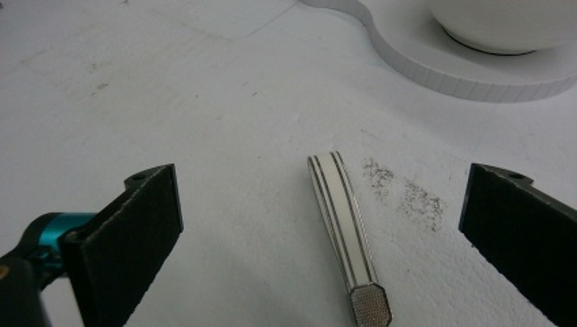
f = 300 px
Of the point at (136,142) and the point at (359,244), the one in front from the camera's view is the point at (359,244).
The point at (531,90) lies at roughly 19.5 centimeters from the camera.
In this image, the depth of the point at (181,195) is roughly 17.3 centimeters.
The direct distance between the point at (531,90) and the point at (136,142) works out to 26.7 centimeters.
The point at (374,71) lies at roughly 22.7 centimeters from the camera.
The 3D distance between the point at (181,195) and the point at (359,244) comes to 10.4 centimeters.
